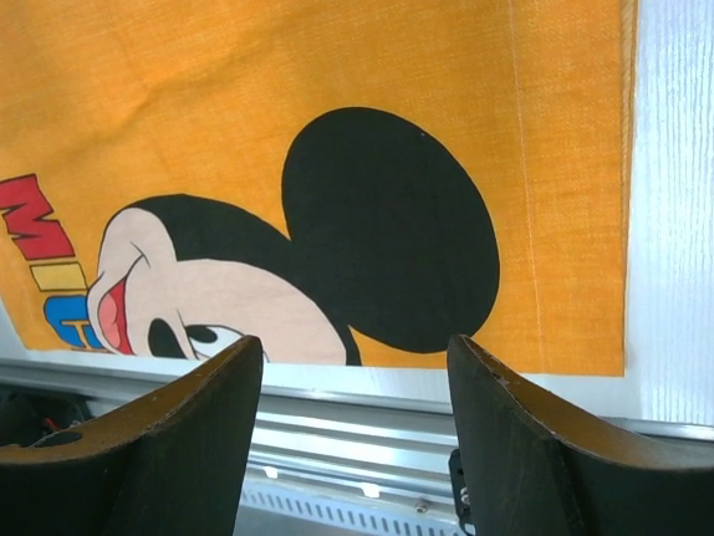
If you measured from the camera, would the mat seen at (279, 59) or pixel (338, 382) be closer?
mat seen at (279, 59)
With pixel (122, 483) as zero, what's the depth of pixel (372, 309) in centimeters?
26.8
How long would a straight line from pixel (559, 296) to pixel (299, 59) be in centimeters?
20.0
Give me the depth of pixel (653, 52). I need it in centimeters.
21.4
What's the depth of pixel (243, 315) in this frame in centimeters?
37.8
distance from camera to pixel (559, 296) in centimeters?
27.6
